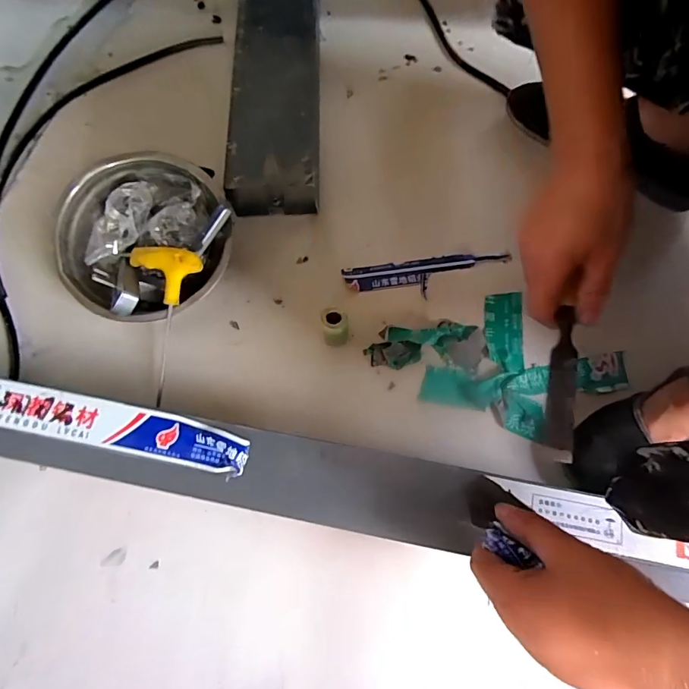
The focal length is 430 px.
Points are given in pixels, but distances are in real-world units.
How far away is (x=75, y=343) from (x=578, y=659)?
1.713 ft

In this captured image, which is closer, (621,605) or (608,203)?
(621,605)

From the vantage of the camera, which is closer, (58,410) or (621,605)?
(621,605)

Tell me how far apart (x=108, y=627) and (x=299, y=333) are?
1.077 ft

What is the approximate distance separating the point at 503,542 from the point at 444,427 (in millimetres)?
160

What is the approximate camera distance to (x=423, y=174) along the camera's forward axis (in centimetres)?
56.6

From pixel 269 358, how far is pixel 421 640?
0.310m

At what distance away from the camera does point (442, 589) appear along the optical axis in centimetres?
42.0

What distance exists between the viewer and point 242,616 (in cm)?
40.5

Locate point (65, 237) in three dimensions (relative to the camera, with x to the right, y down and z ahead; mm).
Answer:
(-298, -115, 459)

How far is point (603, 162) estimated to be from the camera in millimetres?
293

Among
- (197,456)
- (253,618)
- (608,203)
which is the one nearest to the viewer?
(608,203)

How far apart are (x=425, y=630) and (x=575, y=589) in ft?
0.715

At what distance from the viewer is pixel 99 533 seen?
0.417m

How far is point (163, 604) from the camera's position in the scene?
400 millimetres

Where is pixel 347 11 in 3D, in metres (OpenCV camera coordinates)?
(0.004, -0.464, 0.597)

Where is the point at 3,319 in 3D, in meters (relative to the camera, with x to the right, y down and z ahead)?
(-0.388, -0.028, 0.489)

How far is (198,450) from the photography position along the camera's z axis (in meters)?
0.361

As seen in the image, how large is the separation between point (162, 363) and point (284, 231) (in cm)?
20.9

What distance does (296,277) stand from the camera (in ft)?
1.643

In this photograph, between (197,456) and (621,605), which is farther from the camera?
(197,456)

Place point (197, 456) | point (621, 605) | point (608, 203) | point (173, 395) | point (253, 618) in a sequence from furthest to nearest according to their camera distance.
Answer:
point (173, 395)
point (253, 618)
point (197, 456)
point (608, 203)
point (621, 605)

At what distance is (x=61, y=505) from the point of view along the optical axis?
0.421 meters
